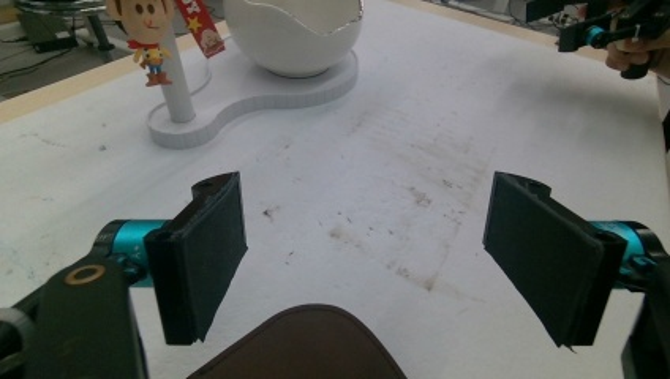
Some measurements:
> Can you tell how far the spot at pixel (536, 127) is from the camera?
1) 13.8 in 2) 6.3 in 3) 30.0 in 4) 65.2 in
1)
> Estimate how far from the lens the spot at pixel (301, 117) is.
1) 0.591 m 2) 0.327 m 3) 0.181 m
2)
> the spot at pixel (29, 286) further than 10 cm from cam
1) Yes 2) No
1)
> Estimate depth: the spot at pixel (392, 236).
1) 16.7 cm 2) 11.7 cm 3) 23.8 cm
3)
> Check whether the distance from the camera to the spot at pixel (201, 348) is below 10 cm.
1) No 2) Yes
1)
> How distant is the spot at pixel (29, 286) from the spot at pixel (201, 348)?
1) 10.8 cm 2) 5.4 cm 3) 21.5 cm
1)
